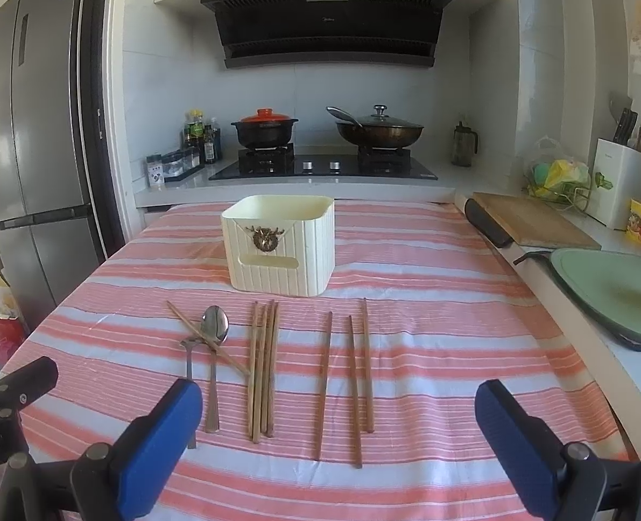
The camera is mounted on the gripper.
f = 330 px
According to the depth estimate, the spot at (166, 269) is 60.1 cm from the camera.
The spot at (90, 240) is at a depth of 99.5 cm.
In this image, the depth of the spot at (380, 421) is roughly 29.9 cm.
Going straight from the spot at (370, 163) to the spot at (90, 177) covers 96.8 cm.
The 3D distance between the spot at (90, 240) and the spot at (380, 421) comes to 116.3 cm.
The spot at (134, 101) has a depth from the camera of 90.1 cm.
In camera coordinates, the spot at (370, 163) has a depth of 112.1 cm.
